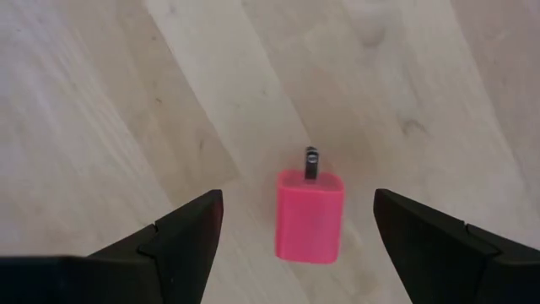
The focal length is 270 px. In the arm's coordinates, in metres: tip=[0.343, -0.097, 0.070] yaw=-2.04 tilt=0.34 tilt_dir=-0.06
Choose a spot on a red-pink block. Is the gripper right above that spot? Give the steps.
Red-pink block: at (310, 216)
Spot straight below the gripper: (299, 190)
Error right in the image ≈ 0.005 m
Error up in the image ≈ -0.013 m
Image right, in the arm's axes = (cos(yaw), sin(yaw)) = (cos(-2.04), sin(-2.04)) = (-0.452, -0.892)
Image up, in the arm's axes = (-sin(yaw), cos(yaw)) = (0.892, -0.452)
Move = error right · image right + error up · image up = 0.005 · (-0.452, -0.892) + (-0.013) · (0.892, -0.452) = (-0.014, 0.001) m
New position = tip + move = (0.343, -0.097) + (-0.014, 0.001) = (0.329, -0.096) m
Length of the move = √((-0.014)² + 0.001²) = 0.014 m
Lined up (within 0.02 m)? 0.014 < 0.02, so yes
